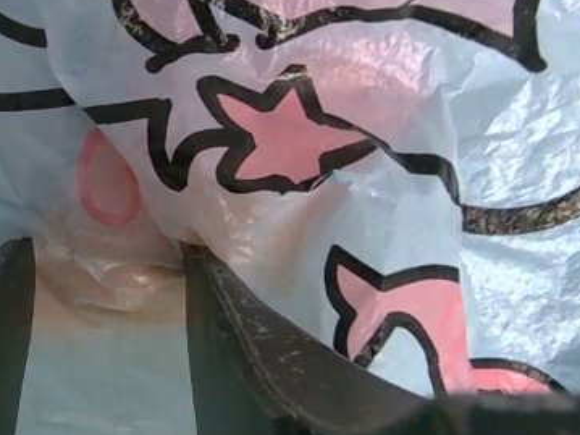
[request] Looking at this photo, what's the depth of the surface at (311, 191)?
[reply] 5.6 in.
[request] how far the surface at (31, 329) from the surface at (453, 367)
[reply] 3.5 in.
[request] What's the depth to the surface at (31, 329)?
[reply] 5.7 in.
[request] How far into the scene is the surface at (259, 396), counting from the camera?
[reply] 2.9 in.
